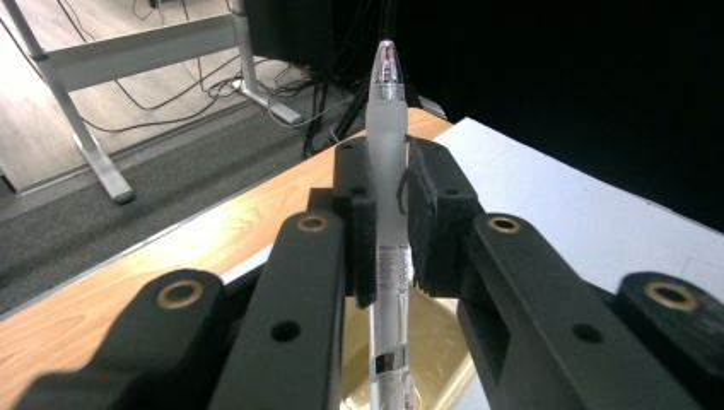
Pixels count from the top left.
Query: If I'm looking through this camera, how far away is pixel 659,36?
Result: 73.8 centimetres.
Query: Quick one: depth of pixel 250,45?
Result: 168.4 centimetres.
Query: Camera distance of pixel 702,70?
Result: 70.8 centimetres.
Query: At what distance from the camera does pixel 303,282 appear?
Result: 6.4 centimetres.
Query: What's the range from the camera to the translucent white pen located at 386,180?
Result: 10.4 centimetres.
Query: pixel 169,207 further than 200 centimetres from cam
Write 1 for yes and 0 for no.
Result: 0
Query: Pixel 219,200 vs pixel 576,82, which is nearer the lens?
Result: Pixel 576,82.
